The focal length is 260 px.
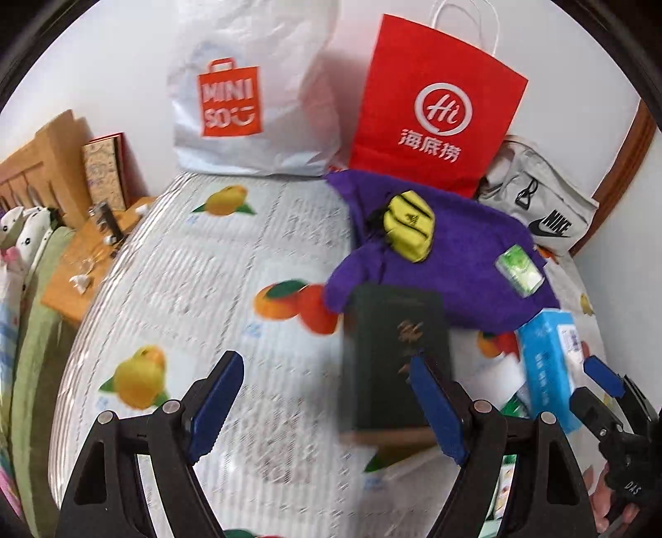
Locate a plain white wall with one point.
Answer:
(124, 62)

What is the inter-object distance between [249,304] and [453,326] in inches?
8.40

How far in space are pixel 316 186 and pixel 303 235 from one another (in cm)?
10.4

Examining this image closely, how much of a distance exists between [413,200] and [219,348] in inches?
11.53

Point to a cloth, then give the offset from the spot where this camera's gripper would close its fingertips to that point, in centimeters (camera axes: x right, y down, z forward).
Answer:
(199, 290), offset (-12.7, -3.2, 10.1)

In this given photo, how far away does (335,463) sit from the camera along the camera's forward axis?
168mm

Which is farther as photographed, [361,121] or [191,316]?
[361,121]

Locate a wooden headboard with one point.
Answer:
[37,166]

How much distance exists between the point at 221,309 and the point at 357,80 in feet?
1.33

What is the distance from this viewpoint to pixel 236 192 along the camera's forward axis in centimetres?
31.5

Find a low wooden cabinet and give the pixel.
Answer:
(79, 265)

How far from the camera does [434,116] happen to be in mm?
277

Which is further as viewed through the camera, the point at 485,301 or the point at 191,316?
the point at 485,301

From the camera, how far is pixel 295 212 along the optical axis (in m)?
0.31

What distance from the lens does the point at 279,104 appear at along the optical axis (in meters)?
0.23

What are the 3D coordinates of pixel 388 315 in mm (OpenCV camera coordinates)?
(44, 20, 179)

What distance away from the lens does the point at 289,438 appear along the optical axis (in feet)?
0.57

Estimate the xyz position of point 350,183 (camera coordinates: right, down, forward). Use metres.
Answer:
(0.030, -0.131, 0.304)

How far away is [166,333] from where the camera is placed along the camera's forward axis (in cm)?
20.1

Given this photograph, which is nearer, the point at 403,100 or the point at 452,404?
the point at 452,404

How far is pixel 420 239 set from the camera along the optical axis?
27.3cm
